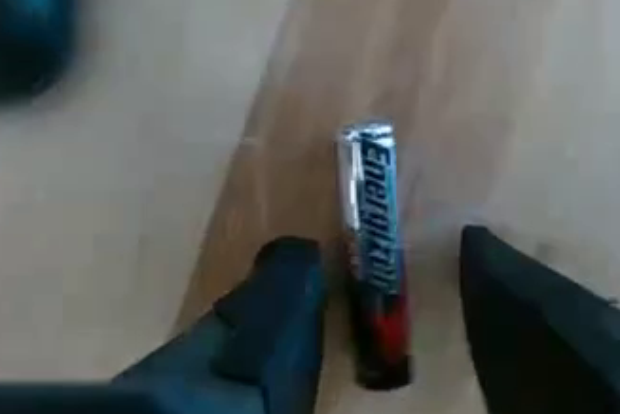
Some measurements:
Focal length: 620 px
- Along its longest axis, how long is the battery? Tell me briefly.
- Best guess, 4.1 centimetres.
